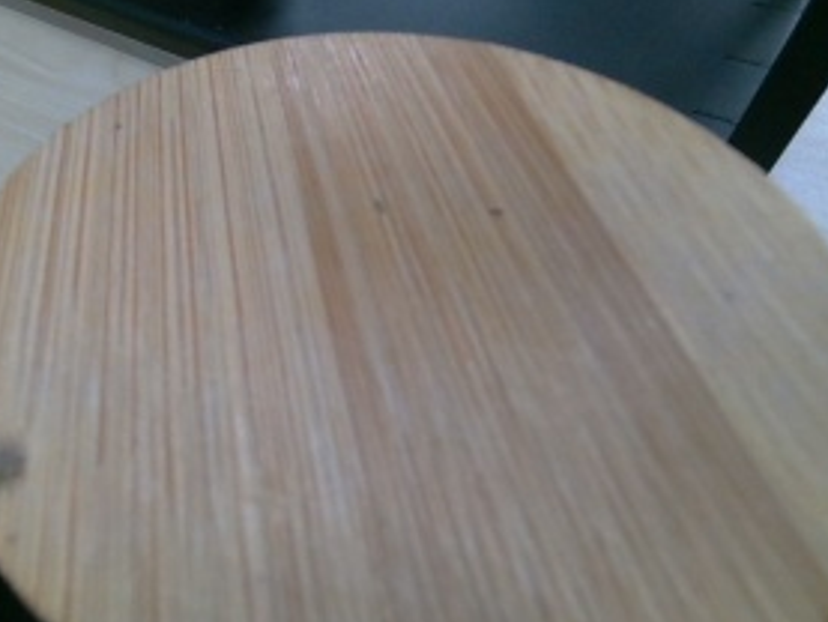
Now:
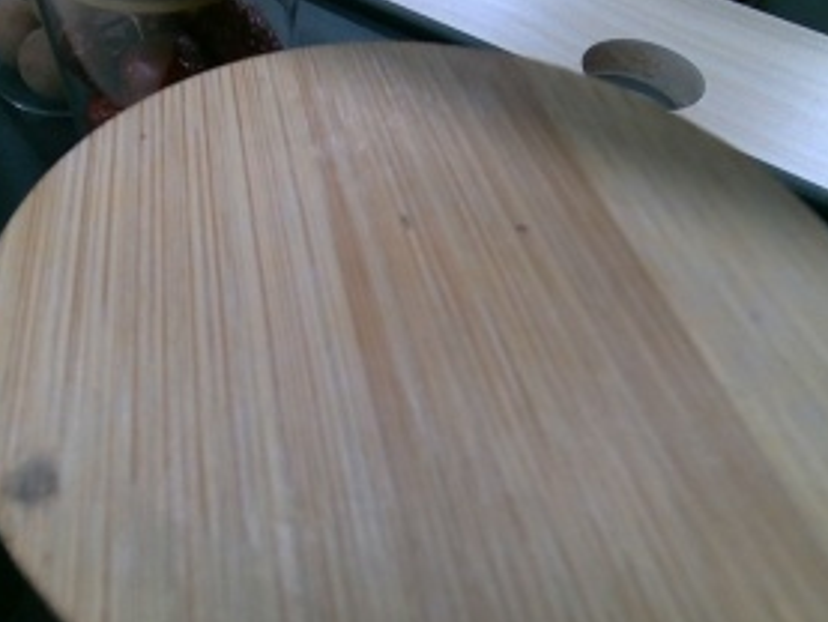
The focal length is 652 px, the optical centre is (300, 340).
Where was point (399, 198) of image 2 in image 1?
moved
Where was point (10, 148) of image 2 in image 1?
out of view
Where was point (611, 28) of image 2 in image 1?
out of view
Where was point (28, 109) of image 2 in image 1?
out of view
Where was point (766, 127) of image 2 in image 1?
out of view
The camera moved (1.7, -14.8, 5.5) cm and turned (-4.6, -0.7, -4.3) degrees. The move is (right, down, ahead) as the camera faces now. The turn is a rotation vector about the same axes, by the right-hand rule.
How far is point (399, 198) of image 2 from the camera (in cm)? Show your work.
In image 1: it moved, so can't triangulate
Estimated depth ≈ 8.3 cm
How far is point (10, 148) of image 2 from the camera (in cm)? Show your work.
In image 1: out of view, so can't triangulate
Estimated depth ≈ 22.0 cm
